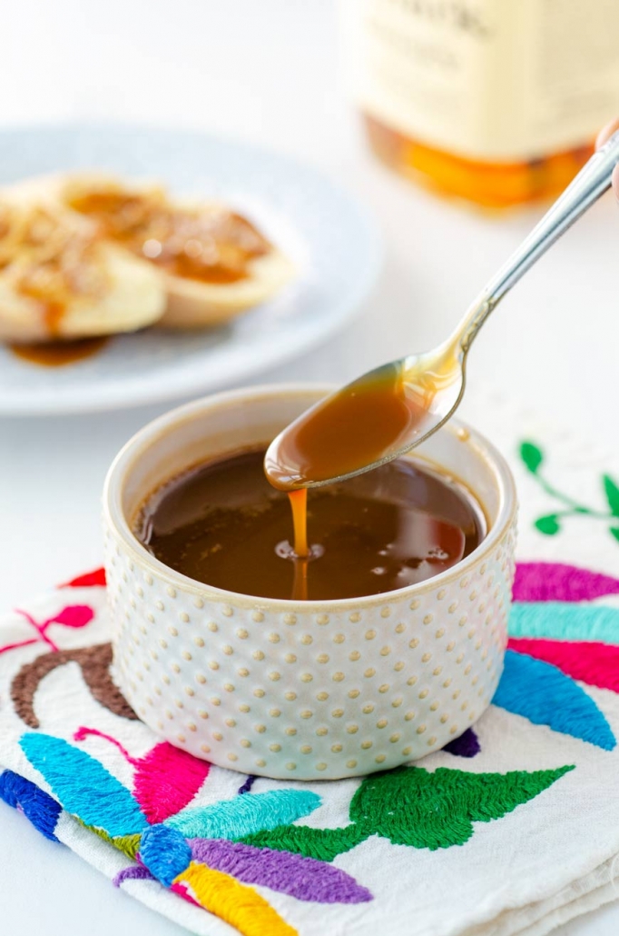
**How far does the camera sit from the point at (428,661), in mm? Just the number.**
392

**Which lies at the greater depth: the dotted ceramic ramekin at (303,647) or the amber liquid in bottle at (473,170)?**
amber liquid in bottle

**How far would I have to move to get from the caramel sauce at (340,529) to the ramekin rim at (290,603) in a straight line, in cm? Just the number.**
5

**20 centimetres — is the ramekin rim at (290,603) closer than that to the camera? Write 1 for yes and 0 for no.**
0

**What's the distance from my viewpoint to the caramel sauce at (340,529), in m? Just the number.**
0.43

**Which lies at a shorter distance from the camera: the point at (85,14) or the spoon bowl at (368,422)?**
spoon bowl at (368,422)

